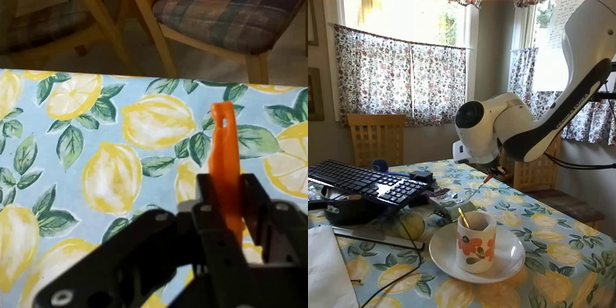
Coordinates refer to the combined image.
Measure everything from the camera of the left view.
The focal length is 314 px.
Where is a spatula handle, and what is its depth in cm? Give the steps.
Location: (225, 150)
Edge pixels: (210, 175), (240, 173)
Size in pixels = √((240 − 210)² + (175 − 173)²) = 30 px
Actual size ≈ 1.6 cm
Distance = focal length × actual size / size in pixels = 314 × 1.6 / 30 = 16.7 cm
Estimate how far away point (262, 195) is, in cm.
14.0
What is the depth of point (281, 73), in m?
1.24
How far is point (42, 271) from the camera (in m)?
0.30
